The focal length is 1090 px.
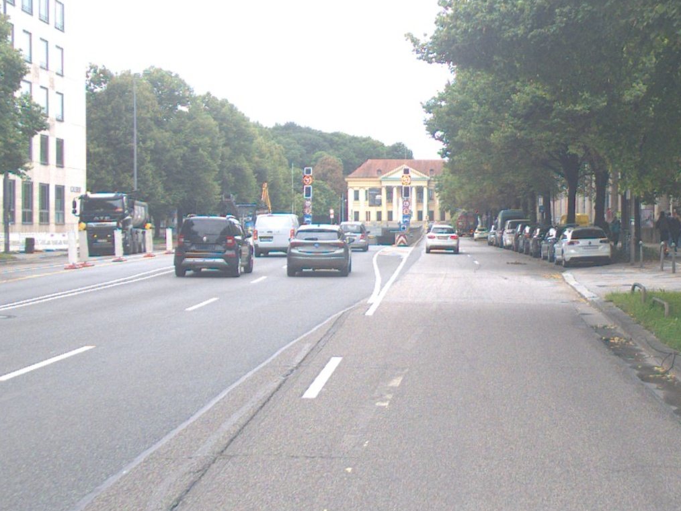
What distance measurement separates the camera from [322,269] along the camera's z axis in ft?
103

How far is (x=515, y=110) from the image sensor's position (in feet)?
123

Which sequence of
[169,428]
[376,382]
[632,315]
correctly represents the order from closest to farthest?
[169,428] < [376,382] < [632,315]

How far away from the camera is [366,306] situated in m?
20.6

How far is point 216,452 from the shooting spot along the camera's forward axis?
7.46m

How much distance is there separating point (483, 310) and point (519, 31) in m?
5.34

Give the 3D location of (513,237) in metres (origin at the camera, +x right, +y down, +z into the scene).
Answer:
(11.39, -1.16, 70.98)

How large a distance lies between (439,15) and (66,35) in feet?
217

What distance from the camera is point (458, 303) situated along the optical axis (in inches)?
855

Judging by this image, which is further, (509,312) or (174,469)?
(509,312)

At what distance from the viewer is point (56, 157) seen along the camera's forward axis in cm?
7656

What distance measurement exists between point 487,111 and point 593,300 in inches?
712

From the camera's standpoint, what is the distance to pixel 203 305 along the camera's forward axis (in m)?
20.9

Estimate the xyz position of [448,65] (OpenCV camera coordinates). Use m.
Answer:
(1.86, -3.14, 18.67)

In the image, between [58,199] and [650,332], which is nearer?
[650,332]

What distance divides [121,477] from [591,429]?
3469 millimetres

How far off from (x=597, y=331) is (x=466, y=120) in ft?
84.2

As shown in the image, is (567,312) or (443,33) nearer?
(443,33)

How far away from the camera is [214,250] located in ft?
98.3

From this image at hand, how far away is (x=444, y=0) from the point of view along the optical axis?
1776 centimetres

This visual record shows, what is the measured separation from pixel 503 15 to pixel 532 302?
6.90 m

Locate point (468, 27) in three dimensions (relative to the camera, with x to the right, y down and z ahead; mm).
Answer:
(1976, -3374, 16659)

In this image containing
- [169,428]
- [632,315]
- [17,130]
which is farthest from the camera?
[17,130]
